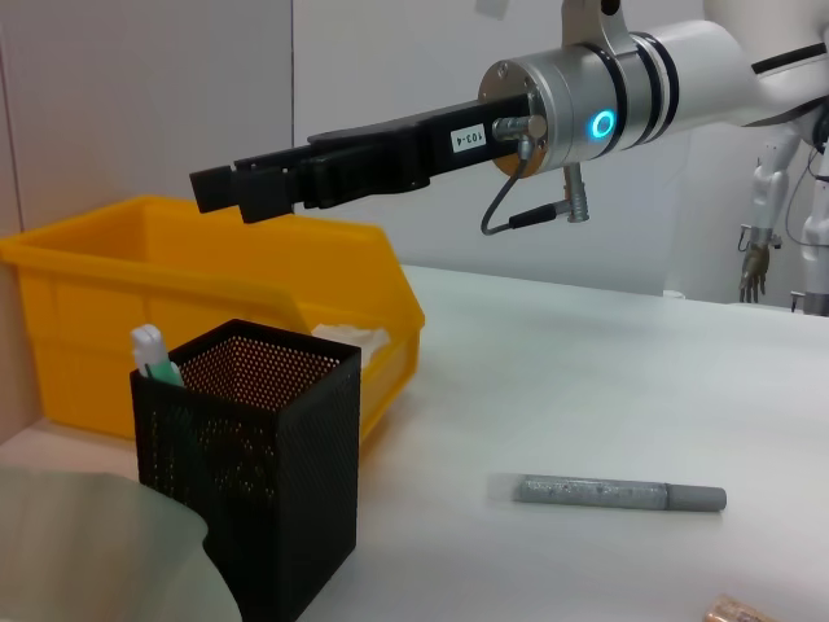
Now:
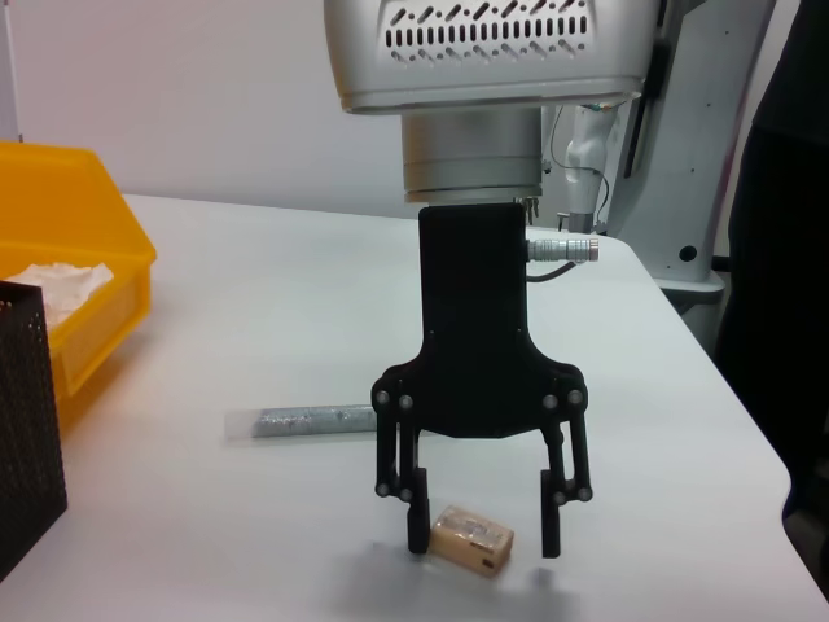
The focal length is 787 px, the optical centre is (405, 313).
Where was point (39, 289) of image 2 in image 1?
[359, 350]
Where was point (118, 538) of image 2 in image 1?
[402, 581]
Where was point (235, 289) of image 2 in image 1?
[483, 356]
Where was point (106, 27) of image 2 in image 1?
[376, 115]
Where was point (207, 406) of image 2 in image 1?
[469, 466]
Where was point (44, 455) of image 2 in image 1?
[347, 496]
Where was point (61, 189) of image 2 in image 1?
[351, 260]
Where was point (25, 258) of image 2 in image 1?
[315, 318]
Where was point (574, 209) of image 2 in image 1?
[811, 288]
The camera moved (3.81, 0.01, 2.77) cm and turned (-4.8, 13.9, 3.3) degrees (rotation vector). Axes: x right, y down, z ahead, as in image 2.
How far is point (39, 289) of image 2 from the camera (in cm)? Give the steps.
In image 1: (359, 350)
Lens distortion: small
Corrected for the turn = (359, 350) rotated by (4.8, -13.9, -3.3) degrees = (161, 292)
Disparity in x = 161 - 39 = 122 px
Pixels from centre = 161 - 405 = -244 px
Depth = (focal length * move right - pixels from centre * move ahead) / disparity = (787 * 3.81 - (-244) * 2.77) / 122 = (2998.47 - (-675.88)) / 122 = 3674.35 / 122 = 30.1 cm
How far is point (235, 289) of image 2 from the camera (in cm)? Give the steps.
In image 1: (483, 356)
Lens distortion: small
Corrected for the turn = (483, 356) rotated by (4.8, -13.9, -3.3) degrees = (291, 291)
Disparity in x = 291 - 235 = 56 px
Pixels from centre = 291 - 405 = -114 px
Depth = (focal length * move right - pixels from centre * move ahead) / disparity = (787 * 3.81 - (-114) * 2.77) / 56 = (2998.47 - (-315.78)) / 56 = 3314.25 / 56 = 59.2 cm
